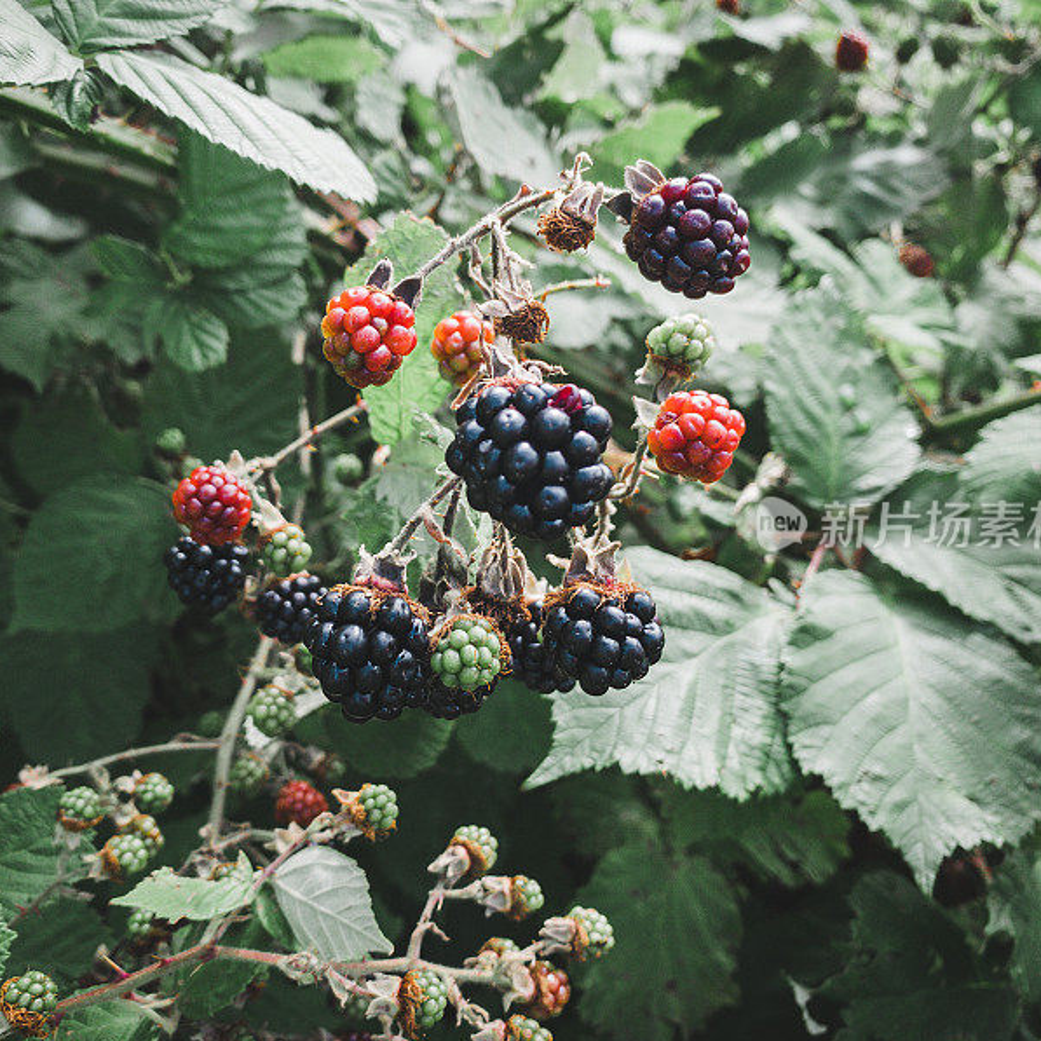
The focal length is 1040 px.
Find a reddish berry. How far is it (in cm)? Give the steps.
Location: (367, 335)
Opposite edges: (358, 387), (375, 288)
Size in pixels = sqrt((375 - 358)^2 + (387 - 288)^2) = 100 px
True size ≈ 1.4 cm
Distance from the camera = focal length * true size / size in pixels = 1040 * 1.4 / 100 = 14.6 cm
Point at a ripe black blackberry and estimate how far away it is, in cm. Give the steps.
Location: (532, 455)
Opposite edges: (455, 412), (604, 496)
Size in pixels = sqrt((604 - 455)^2 + (496 - 412)^2) = 171 px
True size ≈ 2.1 cm
Distance from the camera = focal length * true size / size in pixels = 1040 * 2.1 / 171 = 12.8 cm
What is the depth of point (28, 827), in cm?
17.7
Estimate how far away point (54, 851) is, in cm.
17.7
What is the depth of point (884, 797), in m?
0.195
